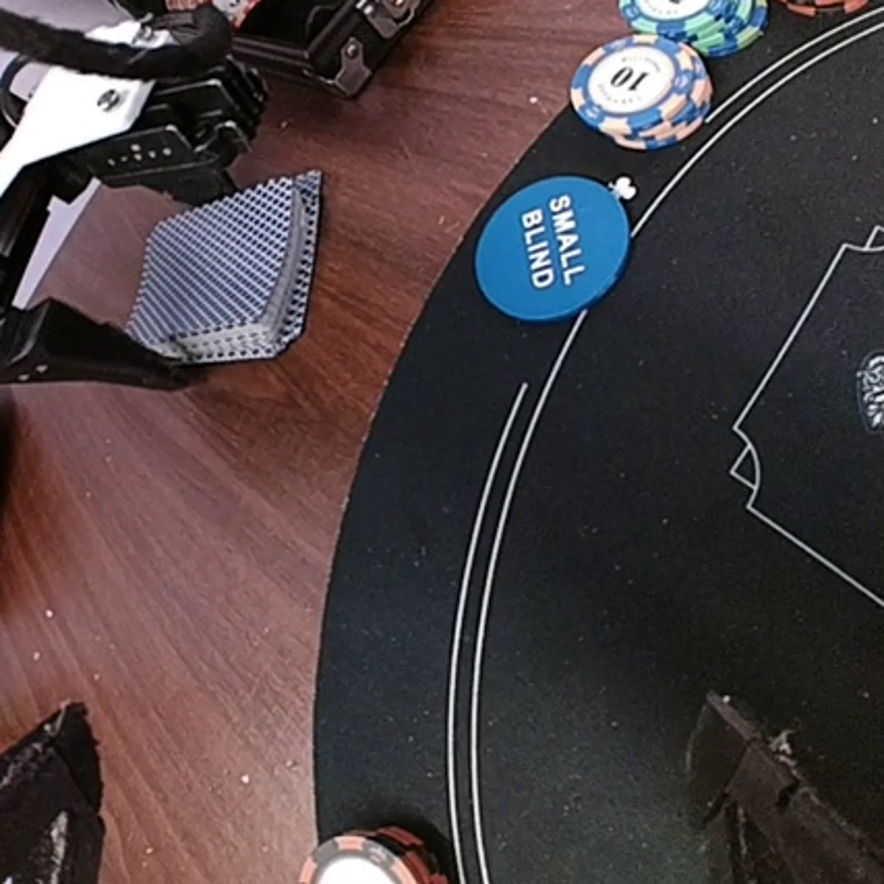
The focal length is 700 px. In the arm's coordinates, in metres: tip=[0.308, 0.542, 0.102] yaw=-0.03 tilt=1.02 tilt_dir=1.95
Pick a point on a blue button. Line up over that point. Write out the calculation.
Blue button: pixel (555, 247)
Going straight down, the gripper lands at: (580, 734)
Error right in the picture ≈ 0.011 m, ignoring height (the point only appears left of the landing spot because of the viewpoint)
Error up in the picture ≈ 0.133 m
Picture right, in the arm's axes = (cos(yaw), sin(yaw)) = (cos(-0.03), sin(-0.03)) = (1.000, -0.030)
Picture up, in the arm's axes = (-sin(yaw), cos(yaw)) = (0.030, 1.000)
Move = error right * picture right + error up * picture up = 0.011 * (1.000, -0.030) + 0.133 * (0.030, 1.000) = (0.015, 0.133) m
New position = tip + move = (0.308, 0.542) + (0.015, 0.133) = (0.323, 0.675) m
Length of the move = sqrt(0.015^2 + 0.133^2) = 0.134 m
Lined up before moving (within 0.02 m)? 0.134 >= 0.02, so no
